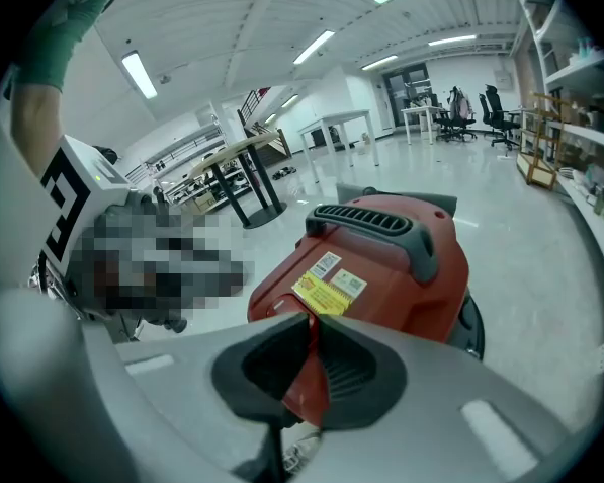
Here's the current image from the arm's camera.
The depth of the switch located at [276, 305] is 5.6 in.
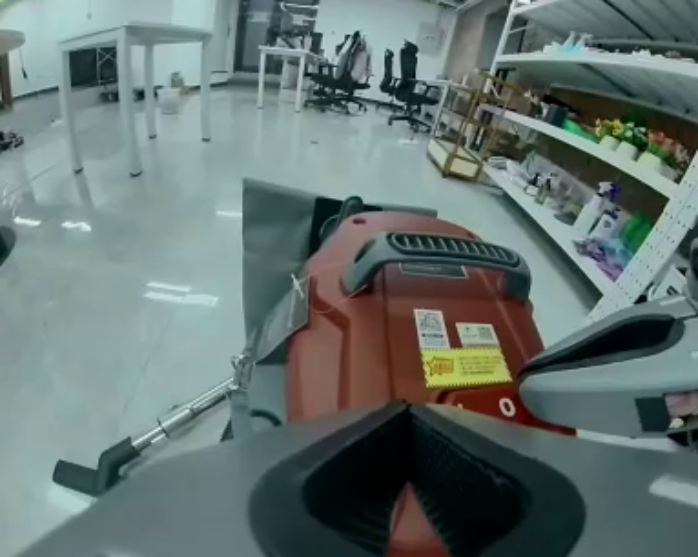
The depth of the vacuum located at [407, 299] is 7.2 in.
